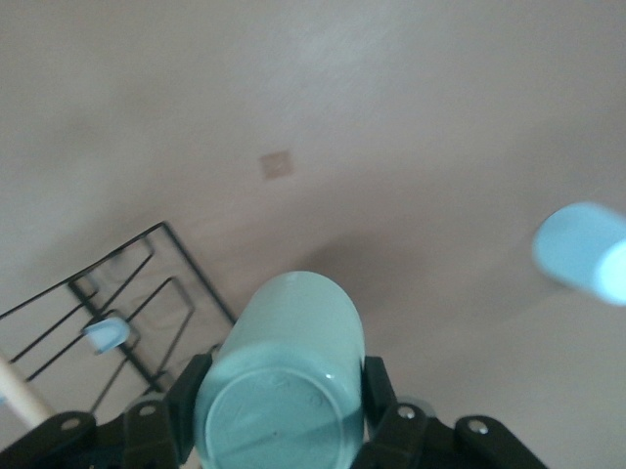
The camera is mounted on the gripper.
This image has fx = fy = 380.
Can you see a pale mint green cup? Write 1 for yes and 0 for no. 1
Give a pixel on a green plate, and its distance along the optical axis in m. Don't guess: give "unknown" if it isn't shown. unknown
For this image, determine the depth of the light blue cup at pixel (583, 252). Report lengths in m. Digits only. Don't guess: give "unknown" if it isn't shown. 0.309
